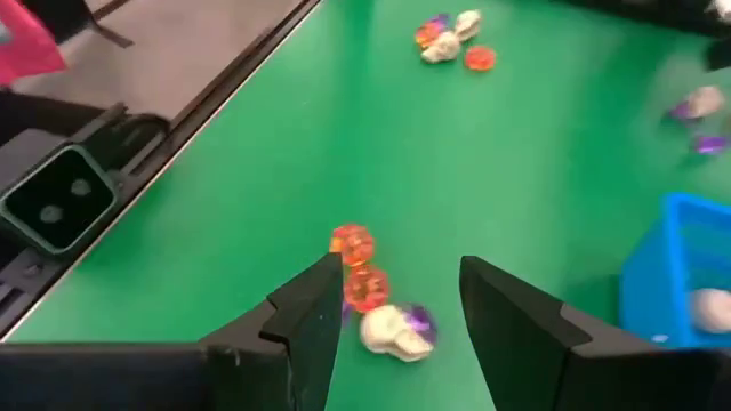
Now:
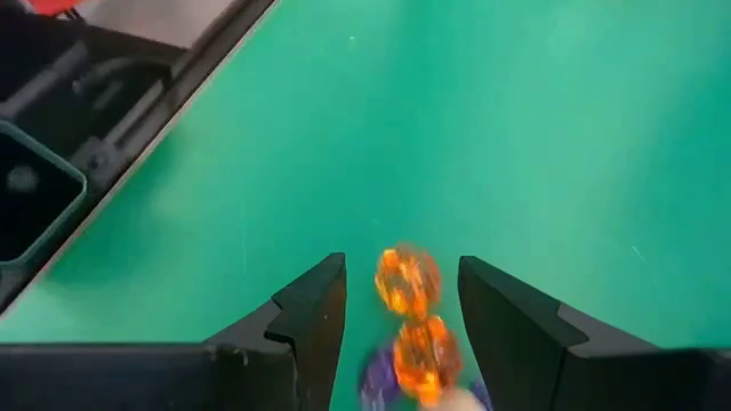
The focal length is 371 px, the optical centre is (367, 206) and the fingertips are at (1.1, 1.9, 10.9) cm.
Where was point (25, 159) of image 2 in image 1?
[83, 175]
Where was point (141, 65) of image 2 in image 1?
[152, 118]
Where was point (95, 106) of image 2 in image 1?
[124, 143]
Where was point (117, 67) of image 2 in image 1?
[138, 119]
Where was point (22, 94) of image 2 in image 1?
[85, 129]
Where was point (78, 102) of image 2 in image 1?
[115, 140]
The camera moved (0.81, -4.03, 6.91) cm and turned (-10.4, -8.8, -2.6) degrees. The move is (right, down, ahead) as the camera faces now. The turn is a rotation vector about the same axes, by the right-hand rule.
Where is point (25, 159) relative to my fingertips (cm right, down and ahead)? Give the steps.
Same point in image 1: (83, 175)
Lens distortion: small
With the camera's turn undone = (83, 175) rotated by (10.4, 8.8, 2.6) degrees = (160, 101)
Disparity in x = 160 − 25 = 135 px
Pixels from centre = 160 − 367 = -207 px
Depth = (focal length × move right − pixels from centre × move ahead) / disparity = (371 × 0.81 − (-207) × 6.91) / 135 = (300.51 − (-1430.37)) / 135 = 1730.88 / 135 = 12.8 cm
Right of the camera = (x − centre x) × depth / focal length = (25 − 367) × 12.8 / 371 = -11.8 cm
Down from the camera = (y − centre y) × depth / focal length = (159 − 206) × 12.8 / 371 = -1.6 cm
Offset = (right, down, depth) − fingertips = (-11.8, -1.6, 12.8) − (1.1, 1.9, 10.9) = (-12.9, -3.5, 1.9) cm
Between the fingers? no
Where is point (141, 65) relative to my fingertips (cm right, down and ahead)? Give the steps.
Same point in image 1: (152, 118)
Lens distortion: small
With the camera's turn undone = (152, 118) rotated by (10.4, 8.8, 2.6) degrees = (218, 44)
Disparity in x = 218 − 141 = 77 px
Pixels from centre = 218 − 367 = -149 px
Depth = (focal length × move right − pixels from centre × move ahead) / disparity = (371 × 0.81 − (-149) × 6.91) / 77 = (300.51 − (-1029.59)) / 77 = 1330.1 / 77 = 17.3 cm
Right of the camera ≈ -10.7 cm
Down from the camera ≈ -6.7 cm
Offset = (right, down, depth) − fingertips = (-10.7, -6.7, 17.3) − (1.1, 1.9, 10.9) = (-11.8, -8.6, 6.4) cm
Between the fingers? no
